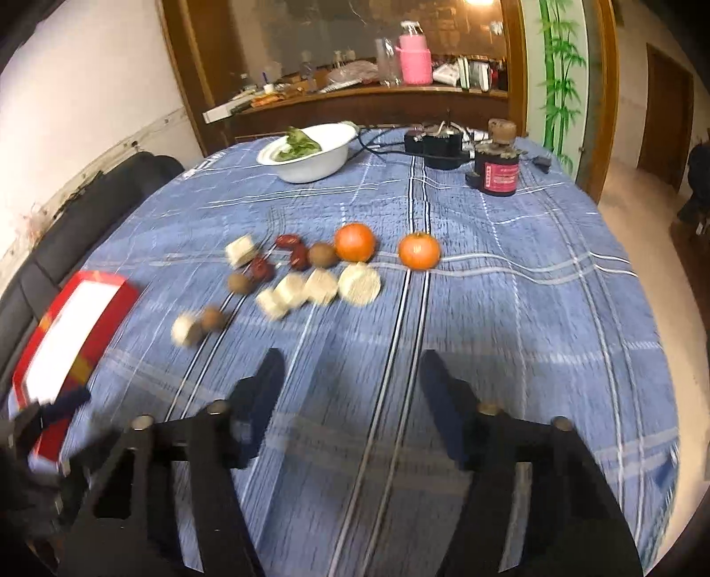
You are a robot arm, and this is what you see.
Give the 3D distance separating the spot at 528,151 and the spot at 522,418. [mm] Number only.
431
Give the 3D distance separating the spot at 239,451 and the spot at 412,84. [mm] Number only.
765
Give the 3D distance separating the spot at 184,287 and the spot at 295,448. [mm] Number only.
217
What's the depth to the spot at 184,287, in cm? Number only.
26.0
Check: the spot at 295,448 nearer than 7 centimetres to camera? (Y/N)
N
